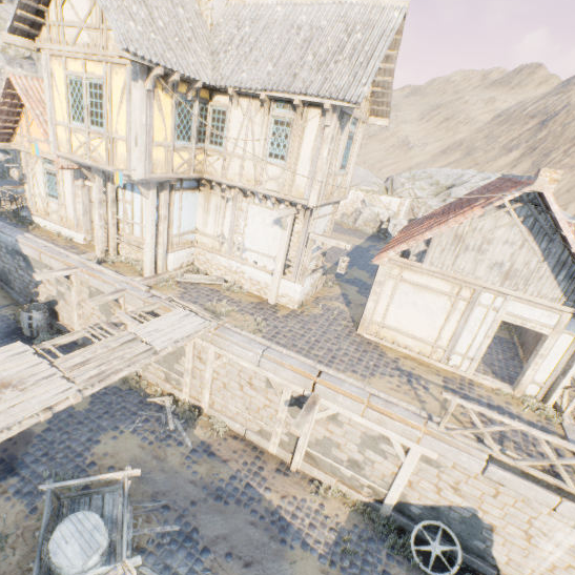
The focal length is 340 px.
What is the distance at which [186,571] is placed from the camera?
7.37 metres

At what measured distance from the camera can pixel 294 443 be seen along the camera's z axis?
1036 cm

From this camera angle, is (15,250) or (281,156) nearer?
(281,156)

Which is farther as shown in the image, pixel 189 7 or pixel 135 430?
pixel 189 7

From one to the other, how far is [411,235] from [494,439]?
239 inches

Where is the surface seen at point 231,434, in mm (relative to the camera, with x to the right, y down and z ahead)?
(-1893, 4945, 11060)

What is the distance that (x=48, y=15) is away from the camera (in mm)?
9538

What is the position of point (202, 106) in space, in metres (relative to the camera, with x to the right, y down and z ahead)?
(-2.92, -6.12, 11.42)

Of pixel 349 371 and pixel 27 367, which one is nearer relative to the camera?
pixel 27 367

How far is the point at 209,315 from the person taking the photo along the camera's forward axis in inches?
431

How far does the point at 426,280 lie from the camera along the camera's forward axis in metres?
10.8

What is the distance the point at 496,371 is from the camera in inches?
468

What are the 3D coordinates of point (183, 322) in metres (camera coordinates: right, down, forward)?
(-3.25, 1.09, 10.23)

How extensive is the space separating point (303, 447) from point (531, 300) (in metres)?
7.68

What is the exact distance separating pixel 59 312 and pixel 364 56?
48.8 feet

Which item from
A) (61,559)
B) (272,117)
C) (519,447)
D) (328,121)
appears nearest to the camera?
(61,559)

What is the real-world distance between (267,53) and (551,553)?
50.9ft

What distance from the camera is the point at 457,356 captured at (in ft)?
36.5

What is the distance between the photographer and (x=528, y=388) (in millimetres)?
10533

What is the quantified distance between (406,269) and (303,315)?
399 centimetres

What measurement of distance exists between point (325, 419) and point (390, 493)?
2.56 metres

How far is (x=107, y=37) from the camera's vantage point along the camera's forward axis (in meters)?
8.93

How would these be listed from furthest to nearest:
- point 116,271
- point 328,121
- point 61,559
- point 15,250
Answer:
point 15,250, point 116,271, point 328,121, point 61,559
